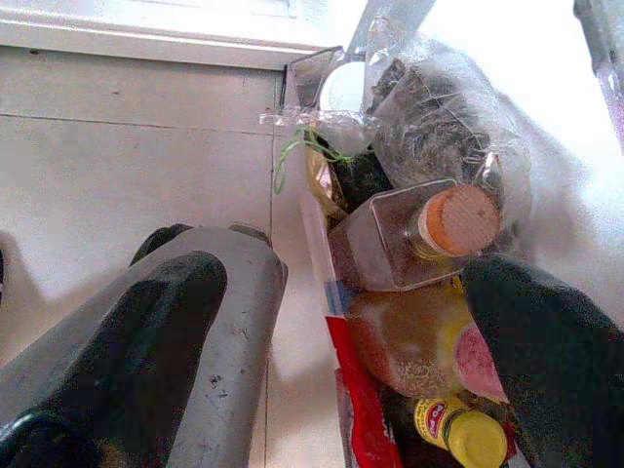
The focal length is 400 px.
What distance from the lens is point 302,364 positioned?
1.689 ft

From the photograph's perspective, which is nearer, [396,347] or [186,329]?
[186,329]

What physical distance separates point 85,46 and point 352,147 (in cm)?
38.9

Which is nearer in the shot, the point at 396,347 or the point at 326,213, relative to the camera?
the point at 396,347

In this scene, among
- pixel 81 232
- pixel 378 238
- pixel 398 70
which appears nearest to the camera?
pixel 378 238

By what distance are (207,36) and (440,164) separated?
1.311ft

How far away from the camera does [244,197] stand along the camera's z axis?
0.533 m

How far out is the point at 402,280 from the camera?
0.229 meters

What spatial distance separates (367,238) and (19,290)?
0.448m

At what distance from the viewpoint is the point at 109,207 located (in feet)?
1.660

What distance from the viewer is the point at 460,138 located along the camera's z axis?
23.9cm

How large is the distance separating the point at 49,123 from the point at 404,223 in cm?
48.7

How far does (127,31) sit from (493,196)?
0.495 metres

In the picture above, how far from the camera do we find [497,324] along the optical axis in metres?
0.089

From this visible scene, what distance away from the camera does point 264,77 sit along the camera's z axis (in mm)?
531

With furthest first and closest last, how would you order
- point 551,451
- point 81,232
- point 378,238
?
point 81,232 > point 378,238 > point 551,451

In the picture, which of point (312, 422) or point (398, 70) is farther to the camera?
point (312, 422)

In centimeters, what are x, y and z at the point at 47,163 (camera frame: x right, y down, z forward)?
(-33.5, -8.4, 49.8)

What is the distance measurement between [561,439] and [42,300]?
553mm

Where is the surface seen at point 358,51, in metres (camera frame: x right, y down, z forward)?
(0.049, -0.191, 0.422)

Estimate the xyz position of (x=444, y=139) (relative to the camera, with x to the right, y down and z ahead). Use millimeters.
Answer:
(83, -57, 250)

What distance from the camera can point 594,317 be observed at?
0.069 meters

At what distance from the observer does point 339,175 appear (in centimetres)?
35.0
